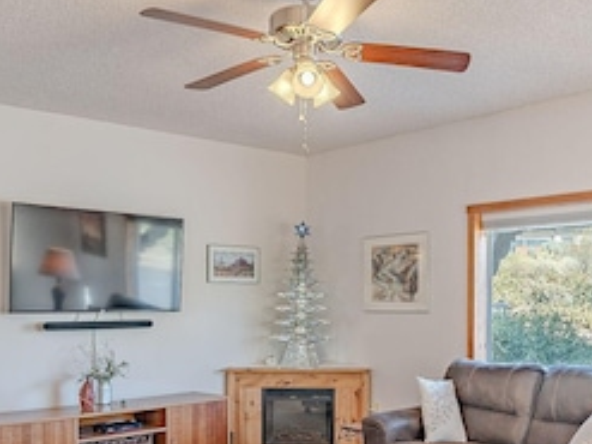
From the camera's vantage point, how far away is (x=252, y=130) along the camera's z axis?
5.37 m

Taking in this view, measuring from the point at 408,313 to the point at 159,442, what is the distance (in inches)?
83.8

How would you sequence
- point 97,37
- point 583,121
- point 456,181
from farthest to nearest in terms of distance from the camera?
point 456,181 > point 583,121 > point 97,37

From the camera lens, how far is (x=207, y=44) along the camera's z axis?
3.56 meters

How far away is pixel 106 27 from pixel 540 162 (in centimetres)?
279

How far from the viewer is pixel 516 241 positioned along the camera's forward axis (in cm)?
474

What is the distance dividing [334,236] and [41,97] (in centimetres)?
259

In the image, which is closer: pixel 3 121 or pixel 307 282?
pixel 3 121

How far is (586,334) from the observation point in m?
4.26

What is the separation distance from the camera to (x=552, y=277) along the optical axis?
449cm

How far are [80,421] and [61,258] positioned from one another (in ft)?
3.75

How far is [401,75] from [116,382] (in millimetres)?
3035

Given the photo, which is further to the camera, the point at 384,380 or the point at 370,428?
the point at 384,380

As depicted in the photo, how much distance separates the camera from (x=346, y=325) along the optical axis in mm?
5797

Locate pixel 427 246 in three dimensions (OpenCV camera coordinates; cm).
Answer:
(105, 21, 518)

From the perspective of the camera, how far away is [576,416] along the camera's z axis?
3.60 m

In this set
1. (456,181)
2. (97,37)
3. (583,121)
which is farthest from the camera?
(456,181)

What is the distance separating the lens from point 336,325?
588 centimetres

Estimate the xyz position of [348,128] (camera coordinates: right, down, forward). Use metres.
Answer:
(0.43, -0.70, 5.26)

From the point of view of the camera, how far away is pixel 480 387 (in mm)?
4099

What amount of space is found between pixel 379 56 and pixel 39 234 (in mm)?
2968

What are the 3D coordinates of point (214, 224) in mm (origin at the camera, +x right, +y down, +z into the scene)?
(-652, 50, 5714)

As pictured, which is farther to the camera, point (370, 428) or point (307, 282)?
point (307, 282)
